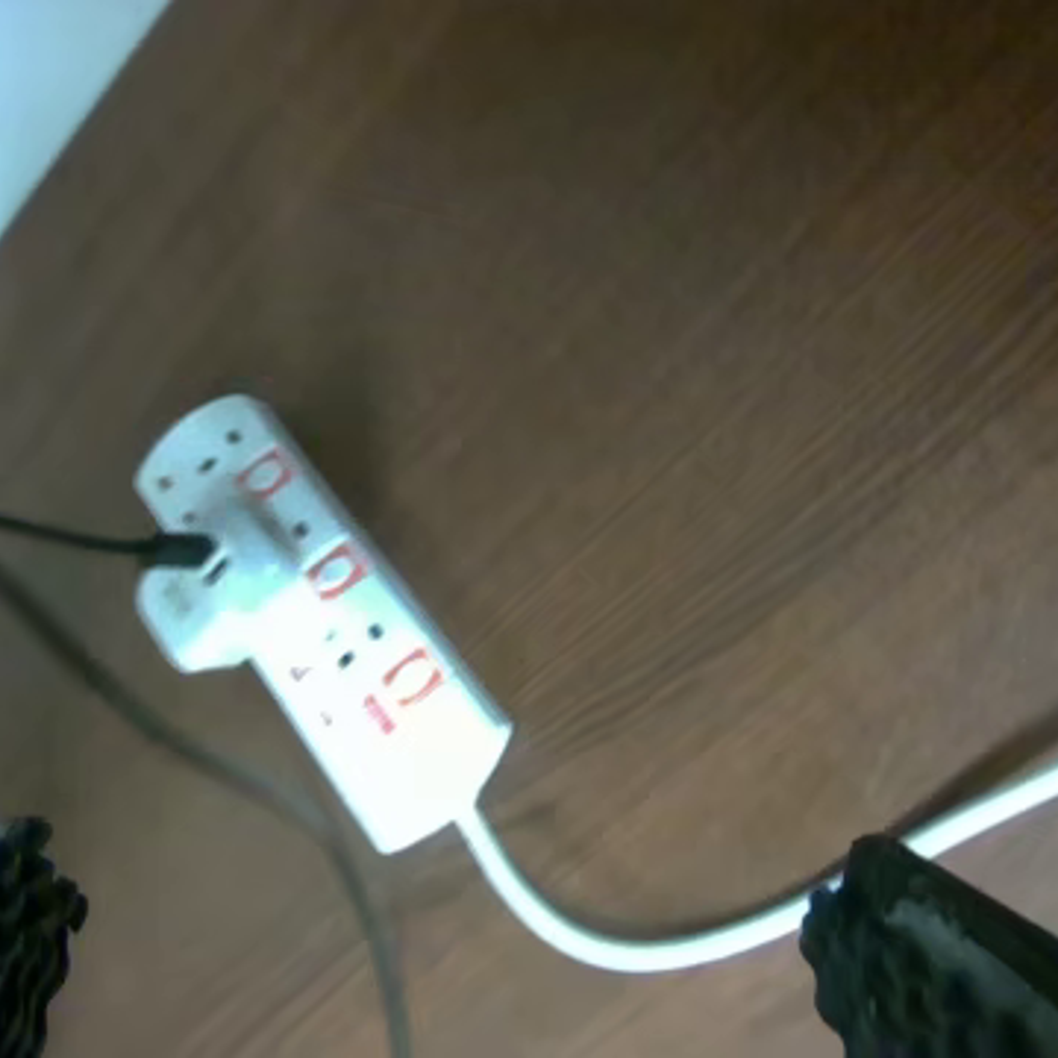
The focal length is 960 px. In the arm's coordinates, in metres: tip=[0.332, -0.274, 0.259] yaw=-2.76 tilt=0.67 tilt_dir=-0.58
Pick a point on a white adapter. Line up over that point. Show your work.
White adapter: pixel (295, 603)
Going straight down, the gripper lands at: (764, 701)
Error right in the picture ≈ -0.178 m
Error up in the picture ≈ 0.034 m
Picture right, in the arm's axes = (cos(yaw), sin(yaw)) = (cos(-2.76), sin(-2.76)) = (-0.928, -0.372)
Picture up, in the arm's axes = (-sin(yaw), cos(yaw)) = (0.372, -0.928)
Move = error right × picture right + error up × picture up = -0.178 × (-0.928, -0.372) + 0.034 × (0.372, -0.928) = (0.178, 0.035) m
New position = tip + move = (0.332, -0.274) + (0.178, 0.035) = (0.510, -0.239) m
Length of the move = √(0.178² + 0.035²) = 0.181 m
Lined up to begin with (within 0.02 m)? 0.181 ≥ 0.02, so no
